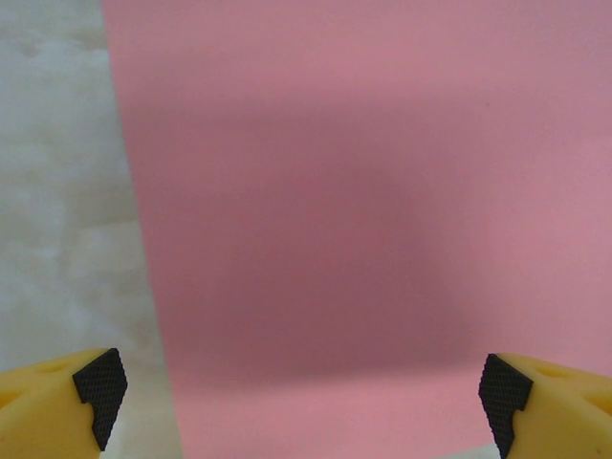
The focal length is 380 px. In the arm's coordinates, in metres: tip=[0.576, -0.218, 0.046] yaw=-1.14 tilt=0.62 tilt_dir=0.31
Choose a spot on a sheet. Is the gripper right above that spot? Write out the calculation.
Sheet: pixel (363, 211)
Where the gripper would land: (296, 355)
Error right in the image ~ 0.022 m
Error up in the image ~ 0.046 m
Image right, in the arm's axes = (cos(yaw), sin(yaw)) = (cos(-1.14), sin(-1.14)) = (0.418, -0.909)
Image up, in the arm's axes = (-sin(yaw), cos(yaw)) = (0.909, 0.418)
Move = error right * image right + error up * image up = 0.022 * (0.418, -0.909) + 0.046 * (0.909, 0.418) = (0.051, -0.001) m
Target = tip + move = (0.576, -0.218) + (0.051, -0.001) = (0.627, -0.219) m
Distance to move = sqrt(0.051**2 + (-0.001)**2) = 0.051 m
Lined up (within 0.02 m)? 0.051 >= 0.02, so no
